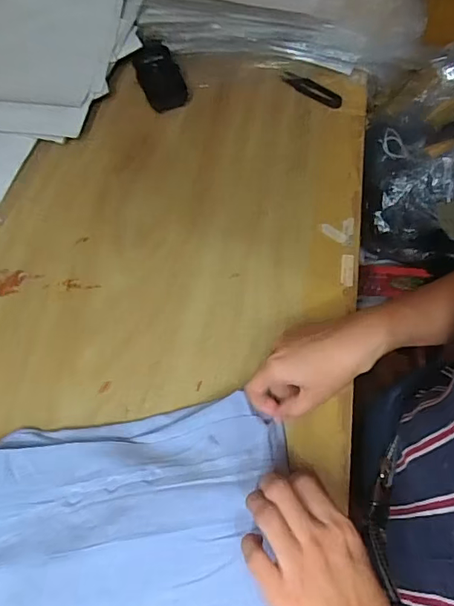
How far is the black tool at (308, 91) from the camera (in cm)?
60.3
